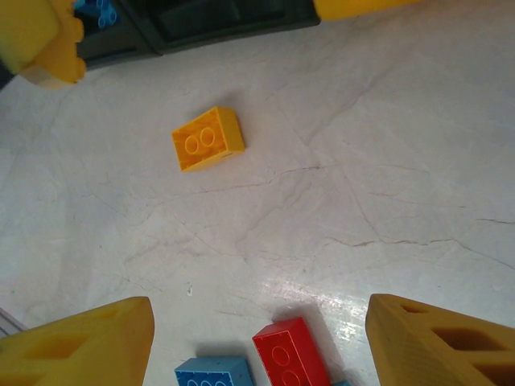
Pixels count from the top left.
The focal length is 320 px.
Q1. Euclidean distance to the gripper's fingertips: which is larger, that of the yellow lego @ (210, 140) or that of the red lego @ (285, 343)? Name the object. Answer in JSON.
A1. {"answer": "yellow lego"}

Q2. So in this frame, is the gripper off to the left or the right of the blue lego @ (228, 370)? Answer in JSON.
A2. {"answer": "right"}

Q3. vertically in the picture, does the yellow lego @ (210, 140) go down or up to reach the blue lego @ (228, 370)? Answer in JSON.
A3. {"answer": "down"}

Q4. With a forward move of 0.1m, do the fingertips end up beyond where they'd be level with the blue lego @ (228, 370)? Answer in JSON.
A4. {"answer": true}

